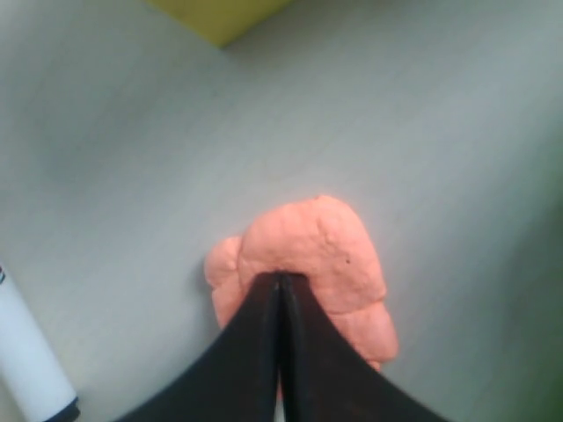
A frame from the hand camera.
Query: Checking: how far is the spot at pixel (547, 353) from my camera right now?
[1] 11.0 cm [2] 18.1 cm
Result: [1] 11.0 cm
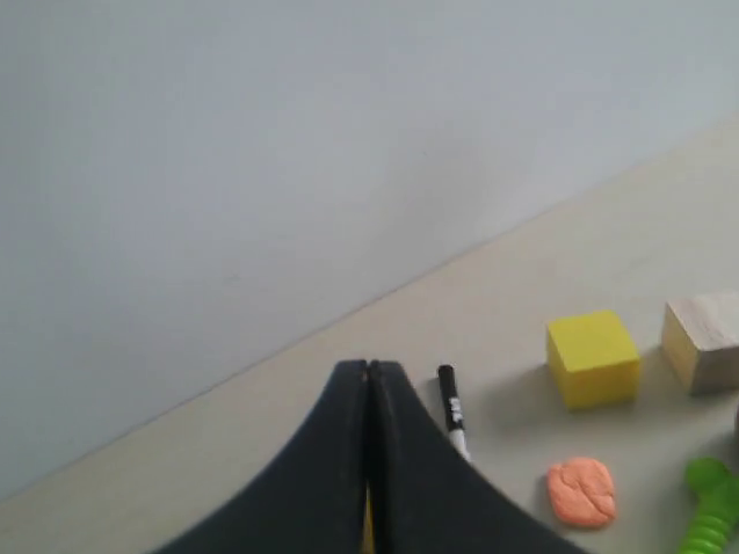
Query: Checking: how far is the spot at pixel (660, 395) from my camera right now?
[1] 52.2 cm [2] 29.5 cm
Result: [1] 52.2 cm
